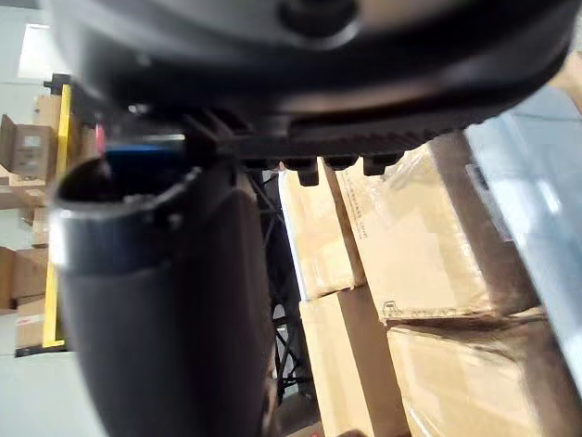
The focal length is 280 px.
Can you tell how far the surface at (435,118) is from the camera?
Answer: 57 mm
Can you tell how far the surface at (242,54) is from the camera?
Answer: 45 mm
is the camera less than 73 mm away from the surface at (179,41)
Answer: yes
